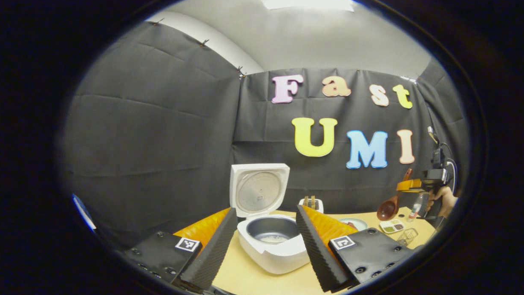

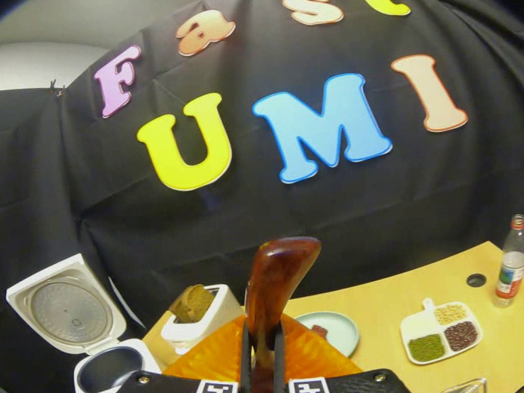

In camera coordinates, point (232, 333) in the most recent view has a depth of 10.4 cm.
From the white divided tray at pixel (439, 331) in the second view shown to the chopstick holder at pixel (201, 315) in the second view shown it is 50.5 cm.
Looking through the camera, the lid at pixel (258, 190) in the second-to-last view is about 56.1 cm away.
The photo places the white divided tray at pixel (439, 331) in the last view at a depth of 30.6 cm.
